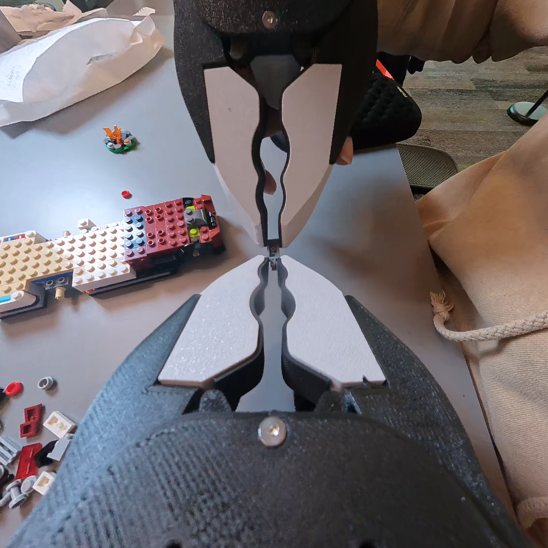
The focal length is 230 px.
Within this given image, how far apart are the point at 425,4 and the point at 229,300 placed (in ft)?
0.969

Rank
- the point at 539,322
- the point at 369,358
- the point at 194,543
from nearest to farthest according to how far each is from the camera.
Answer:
1. the point at 194,543
2. the point at 369,358
3. the point at 539,322

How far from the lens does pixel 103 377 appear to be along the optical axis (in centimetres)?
15.8

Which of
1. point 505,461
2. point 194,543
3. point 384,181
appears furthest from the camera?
point 384,181

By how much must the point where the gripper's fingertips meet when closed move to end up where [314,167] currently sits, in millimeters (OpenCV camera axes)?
(22, -47, -23)

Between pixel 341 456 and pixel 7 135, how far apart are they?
453 millimetres

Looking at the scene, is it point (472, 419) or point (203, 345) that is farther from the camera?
point (472, 419)

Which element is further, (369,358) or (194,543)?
(369,358)

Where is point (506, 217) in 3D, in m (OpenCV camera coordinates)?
(0.156, -0.038, 0.154)

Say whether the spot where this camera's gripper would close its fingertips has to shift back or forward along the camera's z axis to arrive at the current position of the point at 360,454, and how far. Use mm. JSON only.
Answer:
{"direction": "back", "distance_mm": 98}

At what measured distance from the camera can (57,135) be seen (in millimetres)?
276

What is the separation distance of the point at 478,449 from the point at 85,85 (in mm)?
539

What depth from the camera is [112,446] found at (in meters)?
0.050

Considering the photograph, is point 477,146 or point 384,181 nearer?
point 384,181

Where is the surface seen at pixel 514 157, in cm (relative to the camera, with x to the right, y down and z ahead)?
(17.9, -8.7, 17.1)

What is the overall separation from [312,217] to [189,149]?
0.168 meters

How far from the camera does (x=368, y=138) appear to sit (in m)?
0.257

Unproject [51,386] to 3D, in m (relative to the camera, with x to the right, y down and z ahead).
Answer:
(-0.150, 0.076, 0.155)

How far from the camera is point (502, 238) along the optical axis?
0.149 m

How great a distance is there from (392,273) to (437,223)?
9.6 cm

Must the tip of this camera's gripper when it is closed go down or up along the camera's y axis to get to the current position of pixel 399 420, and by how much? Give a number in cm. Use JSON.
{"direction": "down", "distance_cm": 4.4}

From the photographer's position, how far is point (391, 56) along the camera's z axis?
0.777 meters

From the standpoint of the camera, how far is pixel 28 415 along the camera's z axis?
145mm

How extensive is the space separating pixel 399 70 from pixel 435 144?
2.741 ft

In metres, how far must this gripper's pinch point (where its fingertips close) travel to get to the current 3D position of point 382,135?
0.223

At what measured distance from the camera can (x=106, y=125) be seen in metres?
0.285

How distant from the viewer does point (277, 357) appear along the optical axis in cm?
16.4
